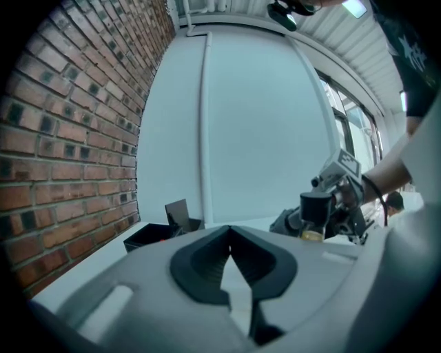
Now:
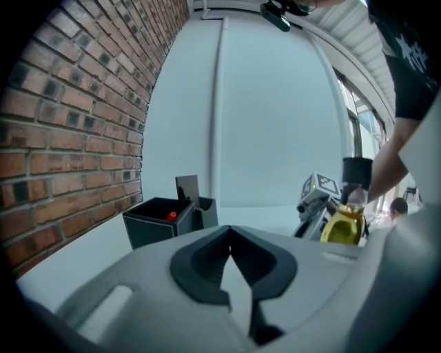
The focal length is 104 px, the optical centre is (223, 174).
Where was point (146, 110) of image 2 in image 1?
[138, 134]
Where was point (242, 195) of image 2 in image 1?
[233, 210]
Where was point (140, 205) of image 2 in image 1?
[136, 232]
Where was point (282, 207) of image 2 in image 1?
[274, 217]
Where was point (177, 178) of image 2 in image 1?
[166, 205]
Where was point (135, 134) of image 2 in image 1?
[128, 157]
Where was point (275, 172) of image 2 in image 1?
[264, 185]
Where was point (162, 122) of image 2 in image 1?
[153, 145]
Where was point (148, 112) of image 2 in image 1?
[139, 135]
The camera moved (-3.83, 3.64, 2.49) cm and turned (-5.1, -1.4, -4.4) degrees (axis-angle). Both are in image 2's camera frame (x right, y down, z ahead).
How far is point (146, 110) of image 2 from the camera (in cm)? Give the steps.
Same point in image 1: (138, 134)
Lens distortion: too large to triangulate
Estimated depth ≈ 42.9 cm
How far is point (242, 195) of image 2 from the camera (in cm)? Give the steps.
Same point in image 1: (233, 210)
Lens distortion: small
With the camera's turn undone = (233, 210) rotated by (5.1, 1.4, 4.4) degrees = (233, 201)
Parallax in x = 233 − 242 = -9 px, too small to triangulate
Estimated depth ≈ 47.9 cm
